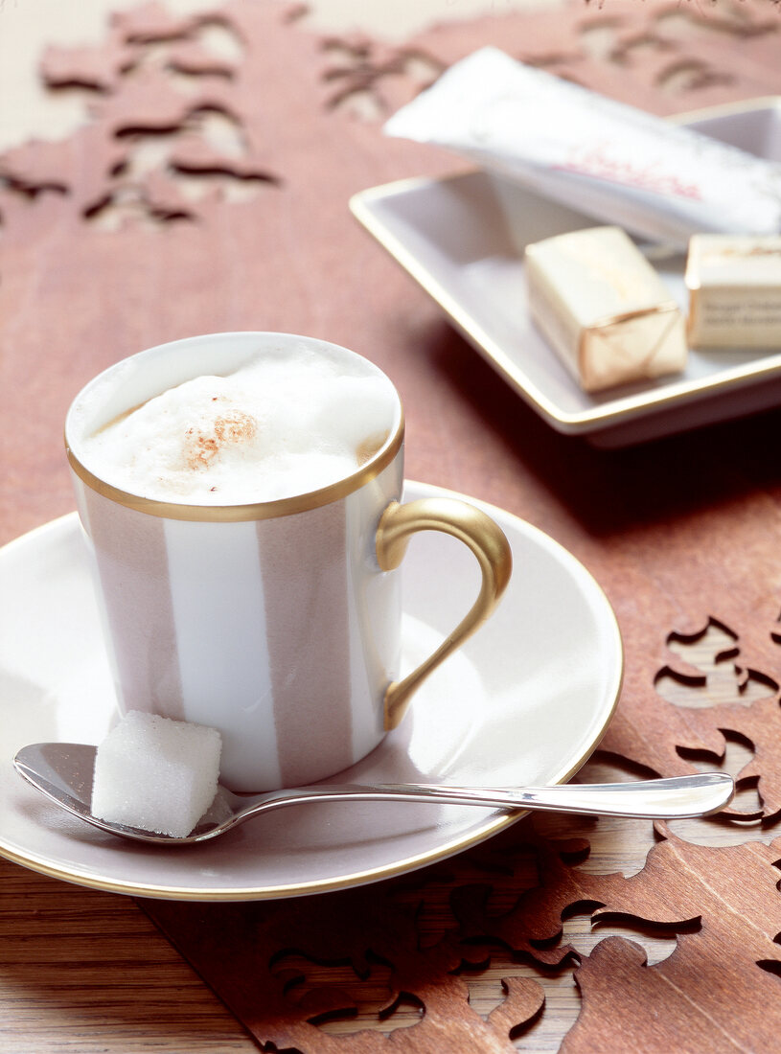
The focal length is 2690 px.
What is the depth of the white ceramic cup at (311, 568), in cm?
53.9
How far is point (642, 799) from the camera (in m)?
0.530
